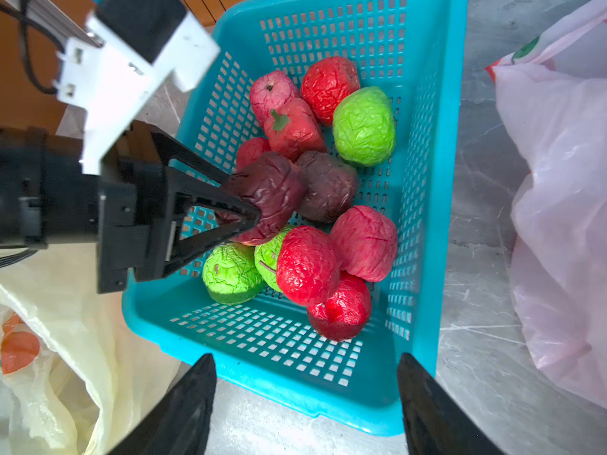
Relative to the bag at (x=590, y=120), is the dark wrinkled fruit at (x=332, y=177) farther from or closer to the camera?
farther
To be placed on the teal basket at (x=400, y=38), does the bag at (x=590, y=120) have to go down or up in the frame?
up
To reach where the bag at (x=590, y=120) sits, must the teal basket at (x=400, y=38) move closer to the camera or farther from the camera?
closer
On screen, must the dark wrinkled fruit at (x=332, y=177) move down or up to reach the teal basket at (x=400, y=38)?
up
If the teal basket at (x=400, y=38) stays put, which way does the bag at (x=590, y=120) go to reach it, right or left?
left
